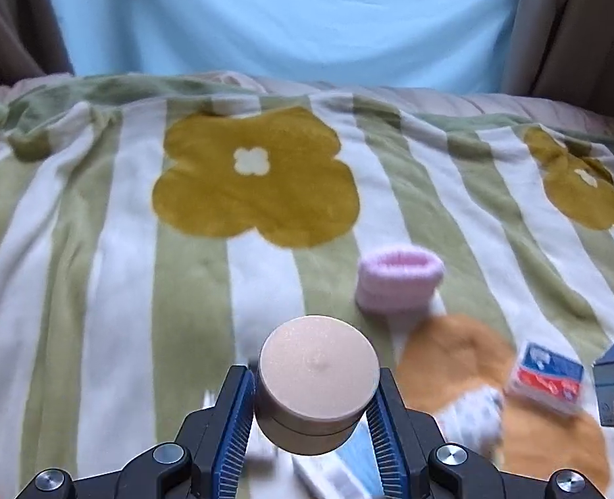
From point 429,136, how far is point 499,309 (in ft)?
0.833

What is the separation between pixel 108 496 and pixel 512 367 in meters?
0.350

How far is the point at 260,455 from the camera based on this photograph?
0.272 meters

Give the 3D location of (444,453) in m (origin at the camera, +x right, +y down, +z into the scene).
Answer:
(0.028, 0.040, 0.070)

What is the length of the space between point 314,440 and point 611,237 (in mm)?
525

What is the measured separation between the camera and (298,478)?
26.1 centimetres

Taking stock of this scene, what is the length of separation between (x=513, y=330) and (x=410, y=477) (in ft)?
1.105

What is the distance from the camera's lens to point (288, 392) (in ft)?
0.330

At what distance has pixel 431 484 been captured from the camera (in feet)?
0.219

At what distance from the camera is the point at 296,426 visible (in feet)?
0.328

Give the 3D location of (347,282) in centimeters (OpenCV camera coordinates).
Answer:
(3.7, 3.0, 37.5)

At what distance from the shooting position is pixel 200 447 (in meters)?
0.074

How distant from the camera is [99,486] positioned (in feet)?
0.211

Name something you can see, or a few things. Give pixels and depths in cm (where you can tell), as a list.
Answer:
- round beige jar (318, 377): 10.4 cm
- flowered blanket (60, 295)

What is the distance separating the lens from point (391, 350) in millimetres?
337
